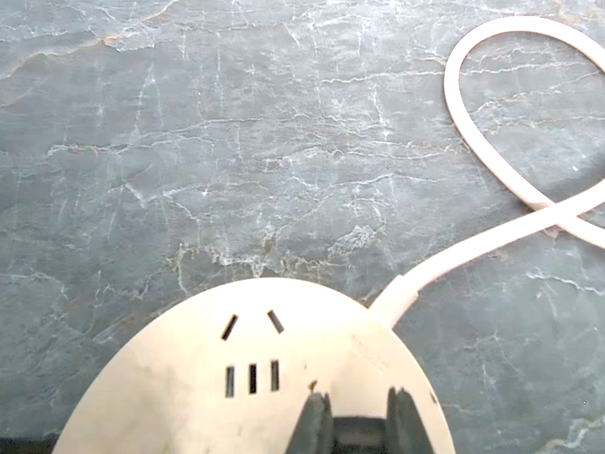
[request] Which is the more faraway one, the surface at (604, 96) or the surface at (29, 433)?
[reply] The surface at (604, 96).
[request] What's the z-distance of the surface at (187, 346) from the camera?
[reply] Around 0.121 m.
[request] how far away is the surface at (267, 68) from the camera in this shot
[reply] Around 0.199 m.
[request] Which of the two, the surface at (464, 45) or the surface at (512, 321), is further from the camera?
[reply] The surface at (464, 45).
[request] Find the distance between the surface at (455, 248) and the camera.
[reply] Around 0.146 m.
